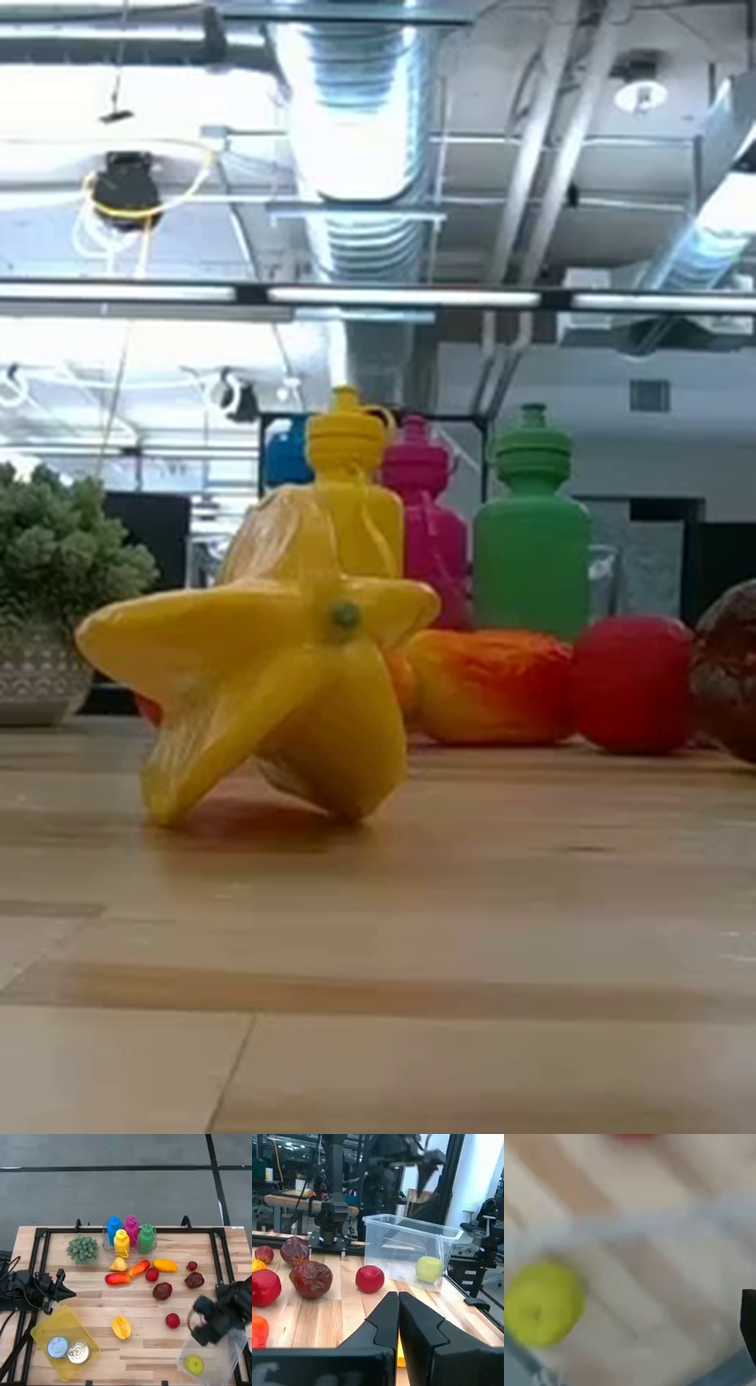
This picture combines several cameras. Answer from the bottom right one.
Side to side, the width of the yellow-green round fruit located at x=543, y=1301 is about 8 cm.
